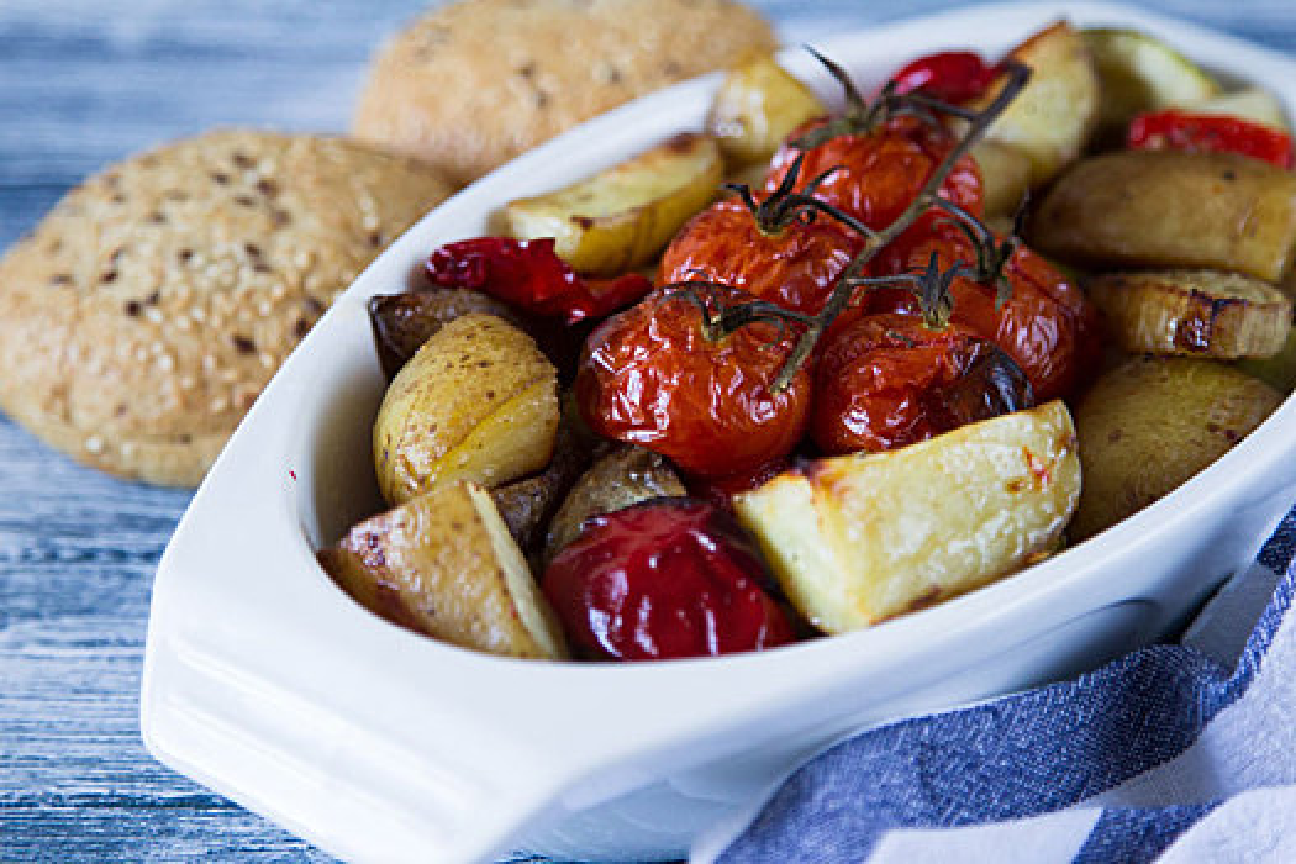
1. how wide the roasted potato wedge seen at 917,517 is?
0.025 m
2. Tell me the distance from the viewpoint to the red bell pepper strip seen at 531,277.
0.420 m
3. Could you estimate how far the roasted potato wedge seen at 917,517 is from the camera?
0.352 m
